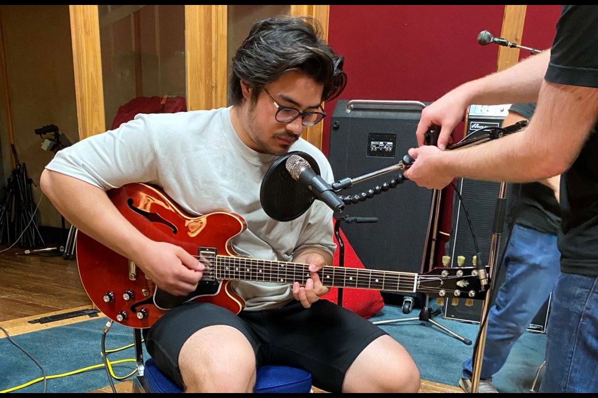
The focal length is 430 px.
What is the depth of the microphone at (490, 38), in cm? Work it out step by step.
Edge pixels: (477, 40), (508, 41)
Physical span across the view ≈ 11.0 cm
Span in pixels = √((508 − 477)² + (41 − 40)²) = 31 px
Distance = focal length × physical span / span in pixels = 430 × 11.0 / 31 = 152.6 cm
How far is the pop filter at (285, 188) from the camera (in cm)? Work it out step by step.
Edge pixels: (290, 151), (290, 221)
Physical span across the view ≈ 19.9 cm
Span in pixels = 221 − 151 = 70 px
Distance = focal length × physical span / span in pixels = 430 × 19.9 / 70 = 122.2 cm
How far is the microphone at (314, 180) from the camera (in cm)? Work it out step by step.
Edge pixels: (286, 160), (344, 205)
Physical span across the view ≈ 18.0 cm
Span in pixels = √((344 − 286)² + (205 − 160)²) = 73 px
Distance = focal length × physical span / span in pixels = 430 × 18.0 / 73 = 106.0 cm
